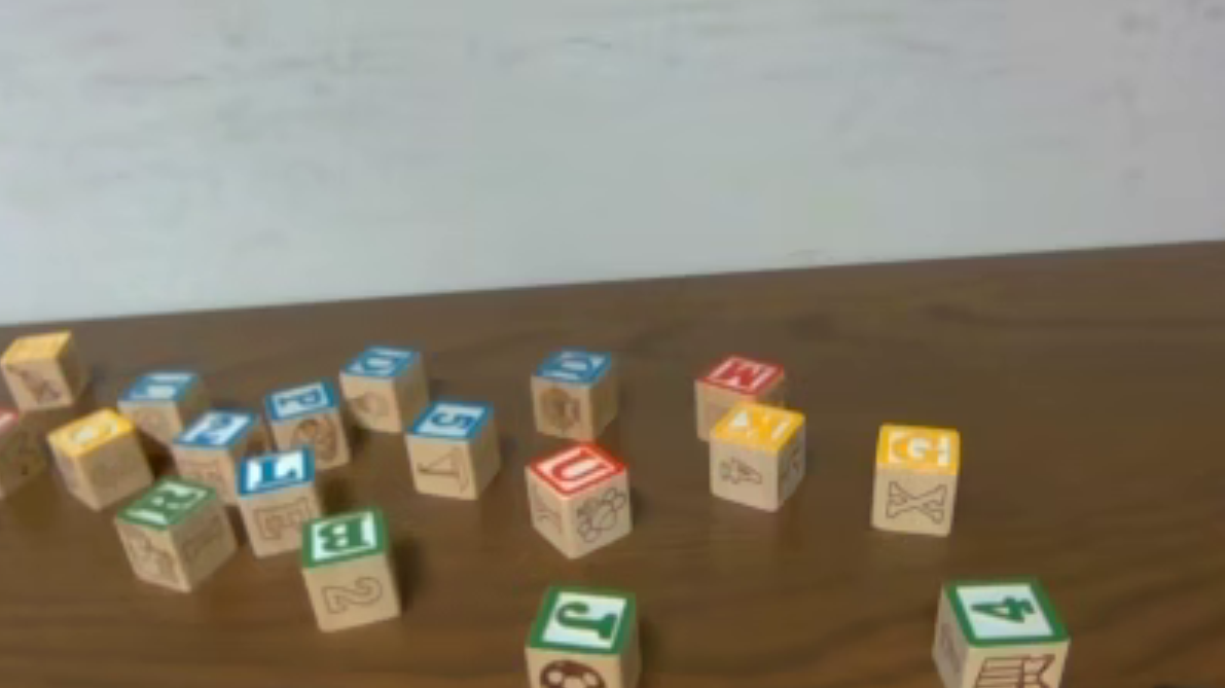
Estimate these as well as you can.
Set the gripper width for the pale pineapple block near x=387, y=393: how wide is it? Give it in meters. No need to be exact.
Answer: 0.04 metres
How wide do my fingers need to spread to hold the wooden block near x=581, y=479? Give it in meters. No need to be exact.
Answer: 0.04 metres
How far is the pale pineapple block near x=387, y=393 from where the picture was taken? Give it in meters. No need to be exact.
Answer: 0.47 metres
